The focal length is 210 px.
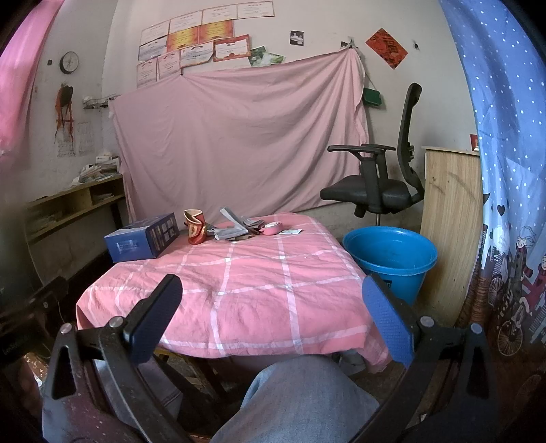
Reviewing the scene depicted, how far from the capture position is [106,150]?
127.4 centimetres

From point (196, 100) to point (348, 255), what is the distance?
1379 mm

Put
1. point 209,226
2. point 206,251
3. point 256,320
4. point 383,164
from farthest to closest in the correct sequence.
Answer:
point 383,164, point 209,226, point 206,251, point 256,320

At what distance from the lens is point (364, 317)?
0.700ft

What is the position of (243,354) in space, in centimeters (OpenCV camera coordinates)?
(-3.3, 17.7, 22.8)

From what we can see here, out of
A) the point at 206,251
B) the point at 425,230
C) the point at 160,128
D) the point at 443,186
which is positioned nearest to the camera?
the point at 206,251

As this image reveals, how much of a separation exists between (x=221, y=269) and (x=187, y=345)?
158 mm

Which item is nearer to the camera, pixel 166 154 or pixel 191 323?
pixel 191 323

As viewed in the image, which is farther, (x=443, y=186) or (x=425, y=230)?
(x=425, y=230)

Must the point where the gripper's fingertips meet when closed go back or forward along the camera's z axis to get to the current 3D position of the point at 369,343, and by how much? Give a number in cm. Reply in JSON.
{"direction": "forward", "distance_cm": 5.7}

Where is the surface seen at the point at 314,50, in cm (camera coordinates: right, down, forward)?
(33.4, -120.2, 112.8)

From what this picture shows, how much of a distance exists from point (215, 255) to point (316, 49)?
5.052 feet

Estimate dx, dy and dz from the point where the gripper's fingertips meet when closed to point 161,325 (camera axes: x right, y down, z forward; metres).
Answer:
(-0.050, 0.013, -0.052)

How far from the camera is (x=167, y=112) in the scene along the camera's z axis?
1.216 metres

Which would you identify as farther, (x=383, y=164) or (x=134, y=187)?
(x=134, y=187)

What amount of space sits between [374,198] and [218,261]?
650mm

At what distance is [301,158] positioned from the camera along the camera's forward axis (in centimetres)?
133.4

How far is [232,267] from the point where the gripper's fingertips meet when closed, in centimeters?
25.5

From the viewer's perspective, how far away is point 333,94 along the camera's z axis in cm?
120.1

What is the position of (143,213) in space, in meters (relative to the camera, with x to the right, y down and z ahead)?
(-0.921, -0.033, 1.352)

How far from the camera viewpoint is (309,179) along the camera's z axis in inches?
54.30

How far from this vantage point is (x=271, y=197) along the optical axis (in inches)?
55.58

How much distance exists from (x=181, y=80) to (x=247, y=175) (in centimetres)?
86.8

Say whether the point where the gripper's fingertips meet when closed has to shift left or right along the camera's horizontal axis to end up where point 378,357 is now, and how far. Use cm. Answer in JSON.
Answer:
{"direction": "right", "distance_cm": 13.6}

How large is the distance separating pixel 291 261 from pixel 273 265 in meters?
0.036

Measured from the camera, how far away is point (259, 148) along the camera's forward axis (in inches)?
52.34

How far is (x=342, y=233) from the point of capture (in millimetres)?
1547
